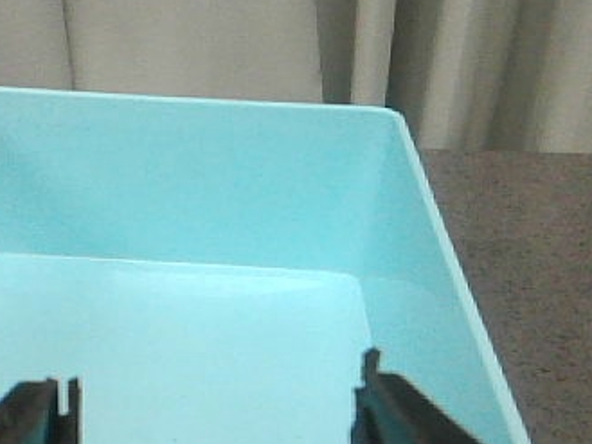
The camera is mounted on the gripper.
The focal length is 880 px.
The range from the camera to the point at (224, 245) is 49.6 cm.
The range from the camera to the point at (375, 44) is 65.2 cm.
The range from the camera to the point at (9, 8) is 59.2 cm.
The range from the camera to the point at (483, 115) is 71.1 cm.
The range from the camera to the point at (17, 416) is 10.1 cm.
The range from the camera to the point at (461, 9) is 65.1 cm.
